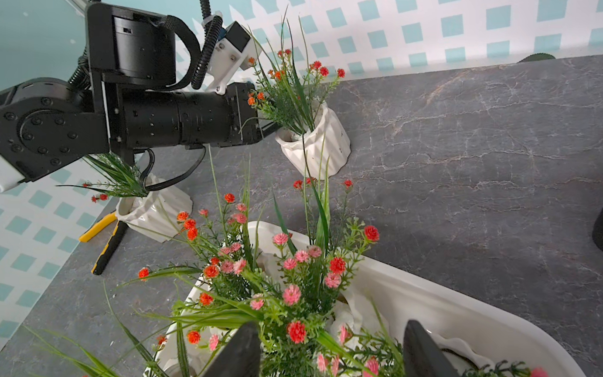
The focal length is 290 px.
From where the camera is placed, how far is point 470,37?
40.9 cm

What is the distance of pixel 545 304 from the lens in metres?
0.234

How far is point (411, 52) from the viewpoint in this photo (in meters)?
0.473

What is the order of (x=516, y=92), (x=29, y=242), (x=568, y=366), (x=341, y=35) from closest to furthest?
(x=568, y=366) < (x=516, y=92) < (x=341, y=35) < (x=29, y=242)

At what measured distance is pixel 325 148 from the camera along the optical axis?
15.59 inches

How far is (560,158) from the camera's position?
280mm

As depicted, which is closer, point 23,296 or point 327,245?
point 327,245

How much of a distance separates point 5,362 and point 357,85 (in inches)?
31.02

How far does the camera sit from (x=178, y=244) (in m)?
0.528

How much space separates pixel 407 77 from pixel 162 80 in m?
0.350

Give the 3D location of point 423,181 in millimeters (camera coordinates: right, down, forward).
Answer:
(152, -9, 350)

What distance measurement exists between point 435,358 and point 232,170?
51.7cm

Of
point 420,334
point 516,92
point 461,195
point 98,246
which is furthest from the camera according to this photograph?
point 98,246

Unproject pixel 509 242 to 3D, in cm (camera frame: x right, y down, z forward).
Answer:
(20.5, 4.9, 26.9)

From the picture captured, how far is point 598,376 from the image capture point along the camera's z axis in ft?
0.651

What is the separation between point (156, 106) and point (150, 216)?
242 millimetres

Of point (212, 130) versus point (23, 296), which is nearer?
point (212, 130)

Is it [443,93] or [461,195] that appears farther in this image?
[443,93]

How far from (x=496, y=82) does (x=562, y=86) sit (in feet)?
0.236

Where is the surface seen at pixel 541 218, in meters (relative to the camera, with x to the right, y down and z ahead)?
(0.236, 0.027, 0.264)

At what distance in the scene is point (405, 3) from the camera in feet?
1.358

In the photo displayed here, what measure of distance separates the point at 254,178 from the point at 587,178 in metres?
0.443

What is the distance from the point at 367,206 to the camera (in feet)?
1.221
